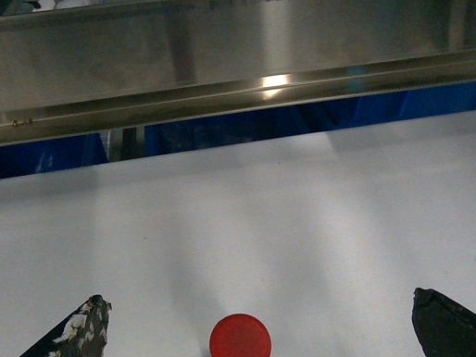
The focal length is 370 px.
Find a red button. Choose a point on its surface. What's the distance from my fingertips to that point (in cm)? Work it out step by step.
Where the fingertips would meet: pixel (264, 305), depth ≈ 10.0 cm
Red button: pixel (239, 346), depth ≈ 22.6 cm
Ahead = object depth − fingertip depth = 22.6 − 10.0 = 12.6 cm
Right of the fingertips ≈ -0.4 cm
Down from the fingertips ≈ 5.3 cm
Distance = √(ahead² + right² + down²) = √(12.6² + (-0.4)² + 5.3²) = 13.7 cm
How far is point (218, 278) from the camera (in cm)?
33.3
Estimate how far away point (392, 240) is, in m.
0.351
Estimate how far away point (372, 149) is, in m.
0.416
